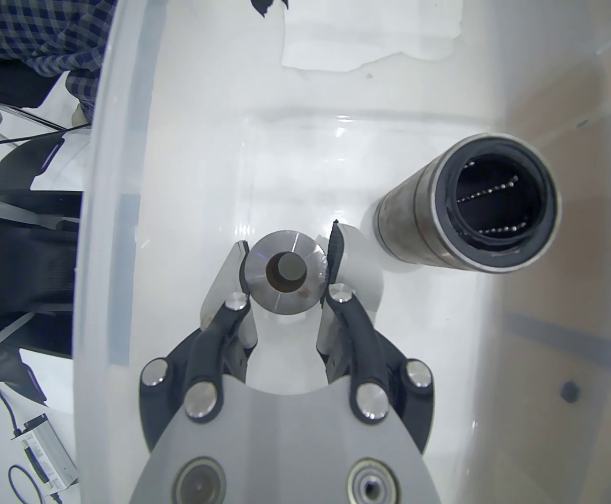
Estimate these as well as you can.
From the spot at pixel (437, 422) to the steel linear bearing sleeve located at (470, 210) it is 5.6 in.
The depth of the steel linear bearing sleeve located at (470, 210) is 3.8 in.
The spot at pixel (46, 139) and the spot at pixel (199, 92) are 20.6 in apart.
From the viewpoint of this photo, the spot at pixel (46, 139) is 16.9 in away.
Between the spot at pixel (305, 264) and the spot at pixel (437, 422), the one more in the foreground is the spot at pixel (305, 264).
